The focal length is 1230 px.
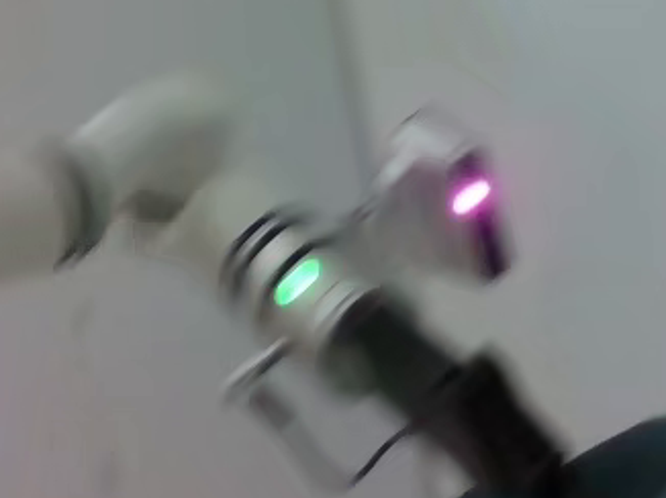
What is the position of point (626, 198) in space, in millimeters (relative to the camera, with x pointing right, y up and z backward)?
(205, 34, -851)

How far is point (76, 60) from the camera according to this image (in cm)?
113.7

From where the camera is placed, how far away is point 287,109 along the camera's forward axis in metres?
1.163

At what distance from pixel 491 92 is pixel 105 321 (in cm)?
39.6

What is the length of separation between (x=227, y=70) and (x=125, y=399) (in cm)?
30.9

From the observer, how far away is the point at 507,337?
3.325 feet

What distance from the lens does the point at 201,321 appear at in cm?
111.9

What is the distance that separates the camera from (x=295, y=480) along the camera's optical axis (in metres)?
1.118

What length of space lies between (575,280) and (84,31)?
514mm

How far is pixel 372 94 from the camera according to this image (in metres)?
1.148

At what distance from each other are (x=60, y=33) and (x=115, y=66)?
0.056 meters

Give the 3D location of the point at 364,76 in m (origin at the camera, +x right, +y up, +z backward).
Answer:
(0.029, 0.162, -1.158)

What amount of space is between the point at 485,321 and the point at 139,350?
0.305 m

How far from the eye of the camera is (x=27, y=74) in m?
1.127

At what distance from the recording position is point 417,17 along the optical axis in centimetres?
105.3

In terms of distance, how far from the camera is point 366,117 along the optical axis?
3.821 feet

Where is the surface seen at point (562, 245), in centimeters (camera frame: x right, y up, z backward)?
(17.3, 0.2, -92.2)

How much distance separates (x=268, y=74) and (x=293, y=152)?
0.255 feet
